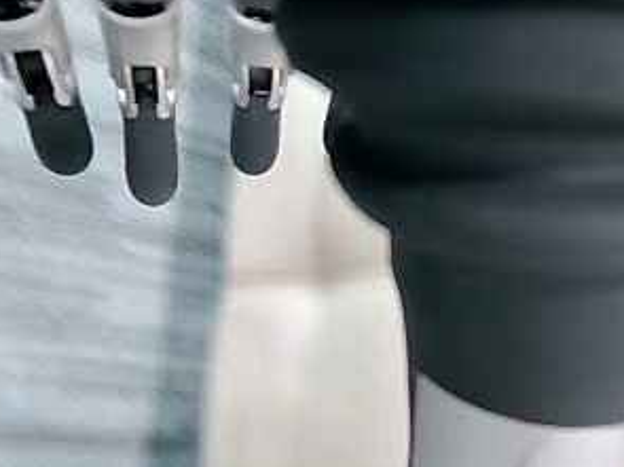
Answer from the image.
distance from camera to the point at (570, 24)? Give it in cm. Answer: 5.4 centimetres
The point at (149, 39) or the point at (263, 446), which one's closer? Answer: the point at (149, 39)
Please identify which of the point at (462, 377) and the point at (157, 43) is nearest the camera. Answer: the point at (462, 377)
